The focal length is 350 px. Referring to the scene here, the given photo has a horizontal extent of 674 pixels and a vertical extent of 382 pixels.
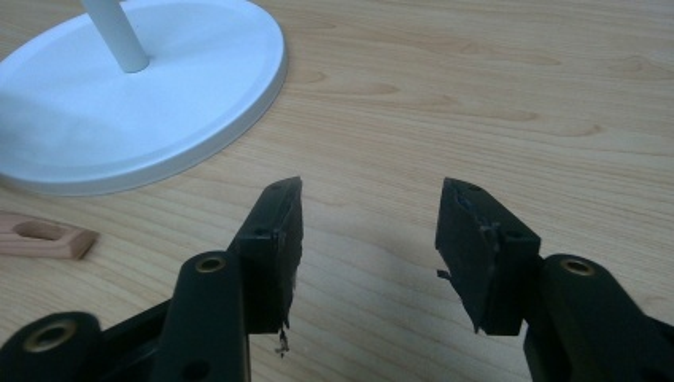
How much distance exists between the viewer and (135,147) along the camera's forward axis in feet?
0.639

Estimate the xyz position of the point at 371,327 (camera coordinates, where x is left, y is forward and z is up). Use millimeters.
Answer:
(-14, 140, -55)

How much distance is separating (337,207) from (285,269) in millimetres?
96

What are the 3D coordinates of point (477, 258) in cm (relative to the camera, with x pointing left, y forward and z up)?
(-3.2, 7.9, -1.6)

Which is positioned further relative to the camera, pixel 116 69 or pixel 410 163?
pixel 116 69

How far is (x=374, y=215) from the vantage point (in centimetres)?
17.0

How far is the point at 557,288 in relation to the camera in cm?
6.3

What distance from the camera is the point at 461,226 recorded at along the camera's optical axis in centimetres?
8.7

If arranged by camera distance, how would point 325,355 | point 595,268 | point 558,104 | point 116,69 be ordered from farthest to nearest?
point 116,69
point 558,104
point 325,355
point 595,268

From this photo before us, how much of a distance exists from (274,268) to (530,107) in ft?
0.648

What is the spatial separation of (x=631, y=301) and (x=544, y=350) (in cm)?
1.7

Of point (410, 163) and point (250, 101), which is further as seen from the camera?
point (250, 101)

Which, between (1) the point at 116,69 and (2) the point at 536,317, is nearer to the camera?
(2) the point at 536,317

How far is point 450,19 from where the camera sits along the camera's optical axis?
268mm

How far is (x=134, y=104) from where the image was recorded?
217 mm

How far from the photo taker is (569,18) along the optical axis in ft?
0.850

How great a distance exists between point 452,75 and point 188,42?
0.192 metres

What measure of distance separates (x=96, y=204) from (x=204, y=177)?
0.059m

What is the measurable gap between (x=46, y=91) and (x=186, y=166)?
0.424 feet

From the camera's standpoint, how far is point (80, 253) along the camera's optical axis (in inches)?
6.48

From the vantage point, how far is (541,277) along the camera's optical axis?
0.069m

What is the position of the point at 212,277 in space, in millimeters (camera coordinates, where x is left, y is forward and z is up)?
(24, 66, -17)

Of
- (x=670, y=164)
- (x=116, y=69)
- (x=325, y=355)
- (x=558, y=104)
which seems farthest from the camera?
(x=116, y=69)
